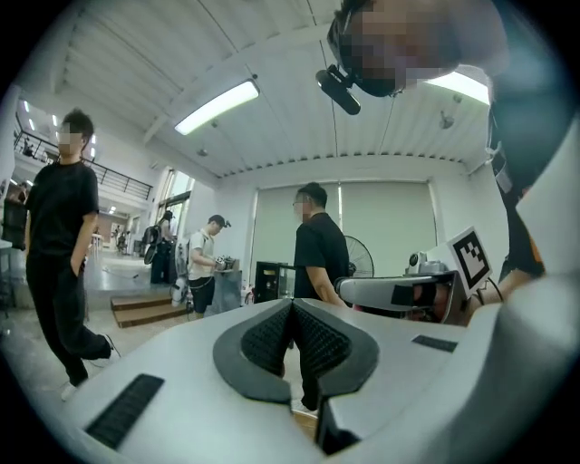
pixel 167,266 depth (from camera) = 235 centimeters
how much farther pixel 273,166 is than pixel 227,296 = 72 centimeters
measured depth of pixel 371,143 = 184 centimeters
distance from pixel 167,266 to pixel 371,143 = 469 centimeters
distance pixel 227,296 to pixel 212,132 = 278 centimeters
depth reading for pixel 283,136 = 192 centimeters
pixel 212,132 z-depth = 176 centimeters
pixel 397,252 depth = 193 centimeters
